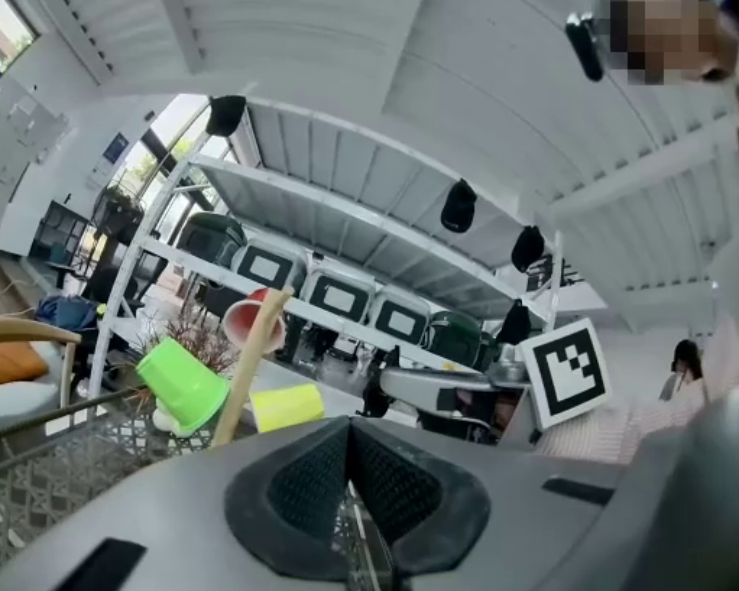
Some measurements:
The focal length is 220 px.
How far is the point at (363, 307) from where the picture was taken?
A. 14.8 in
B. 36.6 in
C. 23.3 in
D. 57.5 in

B

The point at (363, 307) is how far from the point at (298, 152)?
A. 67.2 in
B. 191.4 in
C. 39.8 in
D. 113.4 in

C

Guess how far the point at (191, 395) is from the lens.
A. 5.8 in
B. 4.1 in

A

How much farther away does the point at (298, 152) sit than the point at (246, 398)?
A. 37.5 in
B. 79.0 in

A

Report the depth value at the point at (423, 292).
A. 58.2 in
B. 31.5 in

A

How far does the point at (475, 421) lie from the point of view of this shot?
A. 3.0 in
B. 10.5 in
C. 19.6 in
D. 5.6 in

D

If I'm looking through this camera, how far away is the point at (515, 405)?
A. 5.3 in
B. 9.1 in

A

